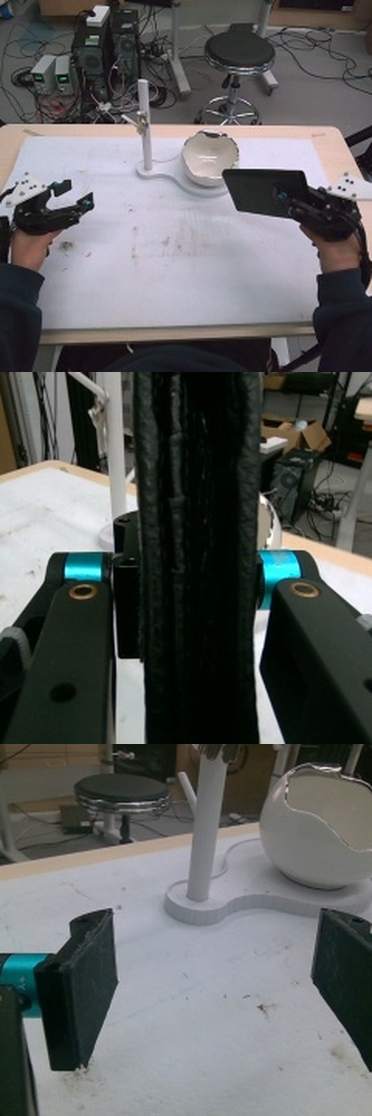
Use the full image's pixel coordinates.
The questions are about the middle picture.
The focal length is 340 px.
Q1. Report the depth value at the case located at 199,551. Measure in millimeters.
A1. 72

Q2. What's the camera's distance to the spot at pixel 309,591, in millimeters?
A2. 84

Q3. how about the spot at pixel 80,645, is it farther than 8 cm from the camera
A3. No

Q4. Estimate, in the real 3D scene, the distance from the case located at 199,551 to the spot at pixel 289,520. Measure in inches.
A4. 69.1

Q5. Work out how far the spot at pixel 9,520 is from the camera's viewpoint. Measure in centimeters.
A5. 50.1

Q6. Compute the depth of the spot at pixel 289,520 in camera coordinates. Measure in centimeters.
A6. 174.2

